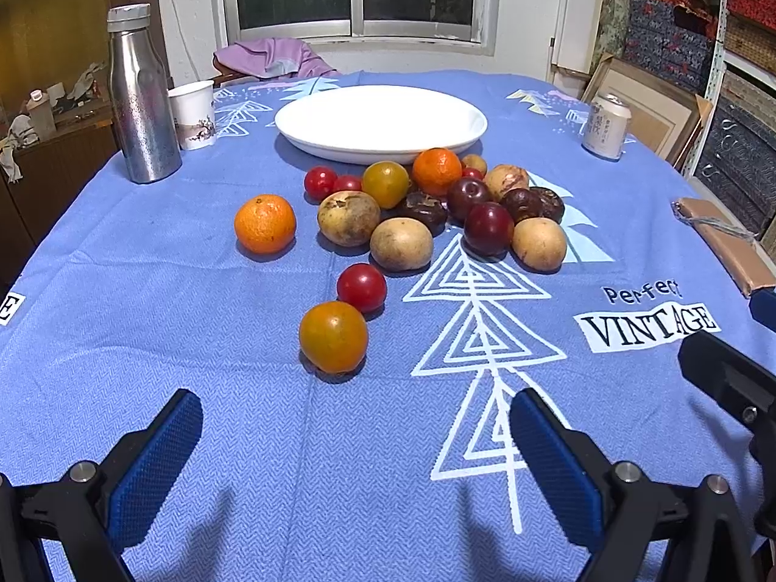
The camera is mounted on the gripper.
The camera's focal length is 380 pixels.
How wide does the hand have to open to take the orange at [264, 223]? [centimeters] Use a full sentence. The width across the orange at [264, 223] works out to 4.6 centimetres.
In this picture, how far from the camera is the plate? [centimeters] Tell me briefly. The plate is at a depth of 45.6 centimetres.
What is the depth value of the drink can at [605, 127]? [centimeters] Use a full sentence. The drink can at [605, 127] lies at roughly 40.1 centimetres from the camera.
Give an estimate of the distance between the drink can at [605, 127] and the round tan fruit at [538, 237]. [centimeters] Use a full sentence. In the real scene, the drink can at [605, 127] and the round tan fruit at [538, 237] are separated by 32.2 centimetres, point to point.
